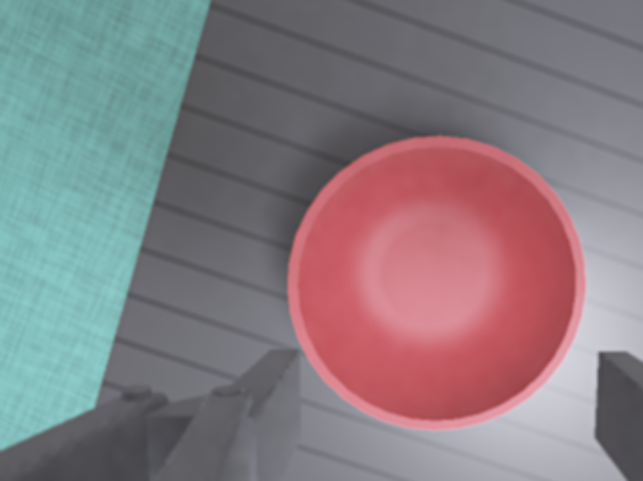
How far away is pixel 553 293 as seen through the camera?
213 millimetres

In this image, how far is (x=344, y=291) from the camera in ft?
0.760

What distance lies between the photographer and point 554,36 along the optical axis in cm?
22.2

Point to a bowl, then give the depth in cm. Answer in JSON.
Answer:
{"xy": [437, 284], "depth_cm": 23.2}

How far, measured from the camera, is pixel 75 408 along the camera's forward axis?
0.857ft

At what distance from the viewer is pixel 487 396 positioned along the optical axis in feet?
0.704

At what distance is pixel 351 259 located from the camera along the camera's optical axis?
0.762 feet

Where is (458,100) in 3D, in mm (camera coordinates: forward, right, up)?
(229, 48, 49)

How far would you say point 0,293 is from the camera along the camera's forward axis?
260 mm

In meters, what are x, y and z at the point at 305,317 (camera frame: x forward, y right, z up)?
(0.215, -0.005, -0.025)

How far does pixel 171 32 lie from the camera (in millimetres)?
241

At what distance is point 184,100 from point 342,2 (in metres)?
0.065
